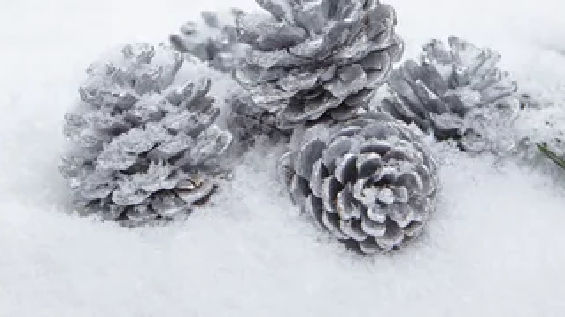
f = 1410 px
Compared to 8 cm, is the pine cone at (142, 139) wider? Reply YES or NO.
NO
